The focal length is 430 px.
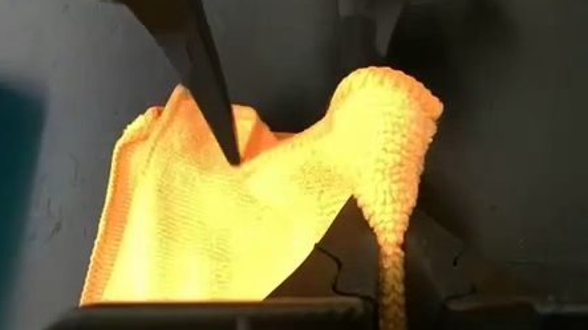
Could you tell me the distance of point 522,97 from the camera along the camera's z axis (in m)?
0.17

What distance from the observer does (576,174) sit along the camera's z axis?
0.499 ft

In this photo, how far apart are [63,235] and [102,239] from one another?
56mm

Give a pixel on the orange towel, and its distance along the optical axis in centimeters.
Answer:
(385, 235), 8.4 centimeters

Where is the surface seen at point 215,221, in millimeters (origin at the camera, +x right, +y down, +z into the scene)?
(-32, 24, 185)

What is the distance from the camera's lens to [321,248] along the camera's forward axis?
0.08 metres

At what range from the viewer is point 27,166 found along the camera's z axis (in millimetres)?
276

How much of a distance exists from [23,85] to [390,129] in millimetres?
290

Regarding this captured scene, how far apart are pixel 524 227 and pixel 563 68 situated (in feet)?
0.23

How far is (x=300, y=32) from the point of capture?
22.2 cm

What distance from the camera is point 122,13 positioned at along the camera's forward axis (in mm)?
283

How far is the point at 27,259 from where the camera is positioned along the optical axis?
254 millimetres

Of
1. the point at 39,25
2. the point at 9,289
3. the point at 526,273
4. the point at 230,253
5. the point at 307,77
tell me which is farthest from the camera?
the point at 39,25

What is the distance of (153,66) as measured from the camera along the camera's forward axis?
0.846ft

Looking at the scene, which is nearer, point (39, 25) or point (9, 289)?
point (9, 289)

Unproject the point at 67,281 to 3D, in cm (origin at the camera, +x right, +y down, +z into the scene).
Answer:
(-11.6, 6.0, 23.8)

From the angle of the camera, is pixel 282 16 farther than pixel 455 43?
Yes

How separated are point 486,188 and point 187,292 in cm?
12.7
